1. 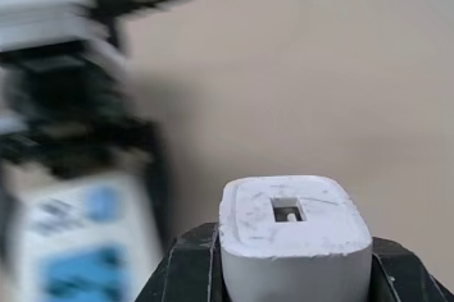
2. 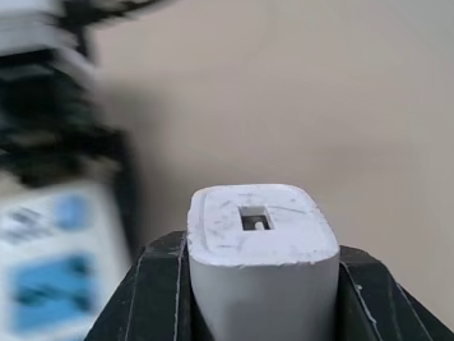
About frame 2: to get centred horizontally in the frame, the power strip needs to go right.
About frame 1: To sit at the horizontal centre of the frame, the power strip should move right.
